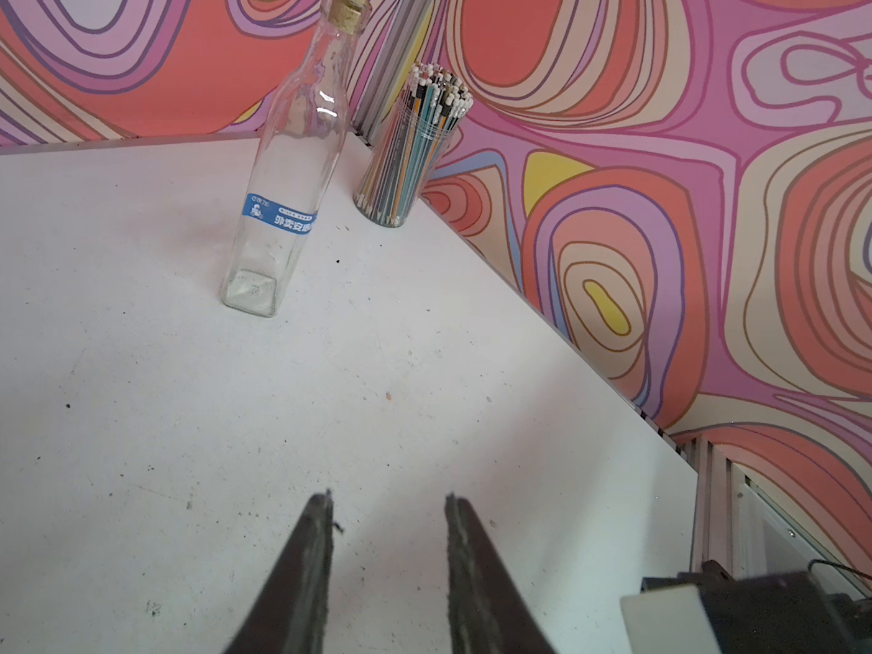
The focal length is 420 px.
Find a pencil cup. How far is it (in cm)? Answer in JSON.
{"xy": [403, 155], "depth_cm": 52.6}
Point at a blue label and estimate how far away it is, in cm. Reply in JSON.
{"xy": [263, 209], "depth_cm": 31.3}
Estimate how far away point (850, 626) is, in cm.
9.8
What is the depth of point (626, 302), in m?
0.61
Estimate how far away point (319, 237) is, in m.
0.51
